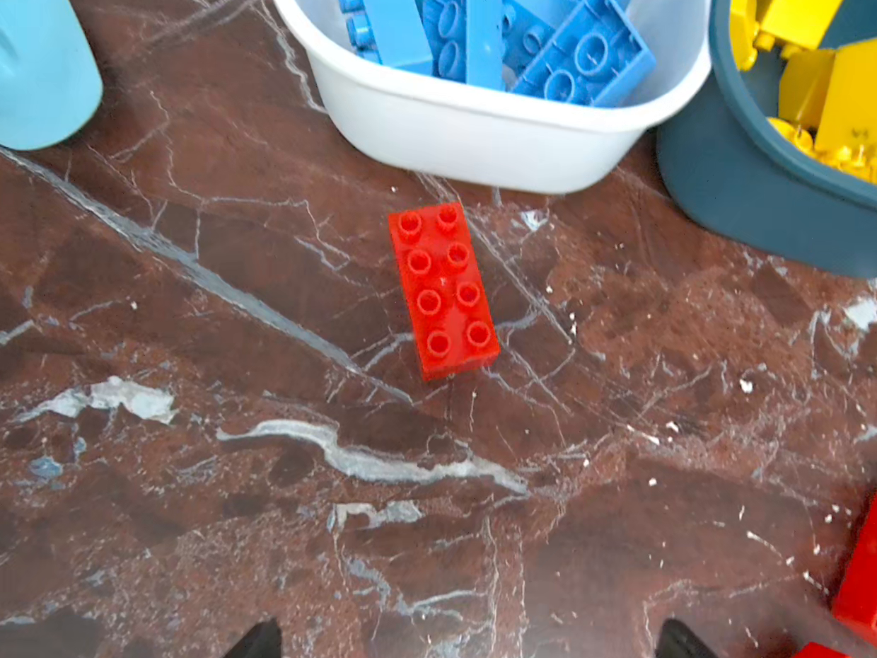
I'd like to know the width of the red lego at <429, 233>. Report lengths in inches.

1.2

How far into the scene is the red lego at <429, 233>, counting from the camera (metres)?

0.196

